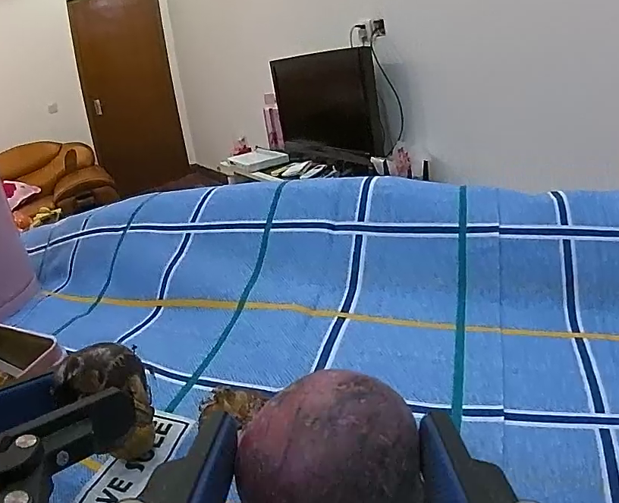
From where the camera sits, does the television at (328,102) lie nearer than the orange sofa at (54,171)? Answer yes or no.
yes
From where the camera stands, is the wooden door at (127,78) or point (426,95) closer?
The nearer one is point (426,95).
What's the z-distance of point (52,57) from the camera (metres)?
It's about 3.571 m away.
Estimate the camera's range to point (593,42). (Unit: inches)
It's about 39.3 in away.
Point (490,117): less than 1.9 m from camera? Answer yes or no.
yes
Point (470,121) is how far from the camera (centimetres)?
148.7 cm.
